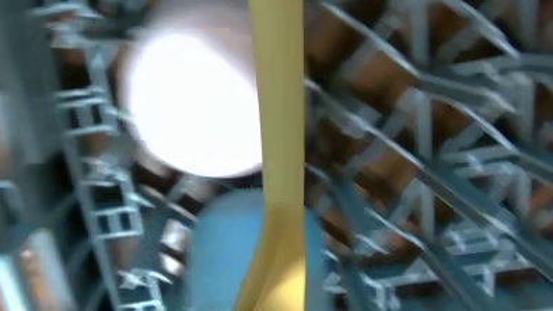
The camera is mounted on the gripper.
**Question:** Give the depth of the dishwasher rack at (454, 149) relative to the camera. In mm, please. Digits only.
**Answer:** 273

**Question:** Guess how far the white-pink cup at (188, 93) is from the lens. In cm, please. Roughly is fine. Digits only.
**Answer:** 14

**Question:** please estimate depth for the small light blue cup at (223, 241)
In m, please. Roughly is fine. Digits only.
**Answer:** 0.21

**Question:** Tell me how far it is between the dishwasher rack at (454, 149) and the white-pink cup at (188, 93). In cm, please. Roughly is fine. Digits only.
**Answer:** 18

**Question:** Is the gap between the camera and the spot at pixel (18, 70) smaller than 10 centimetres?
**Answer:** Nope.

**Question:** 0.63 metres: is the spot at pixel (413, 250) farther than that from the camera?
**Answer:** Nope.

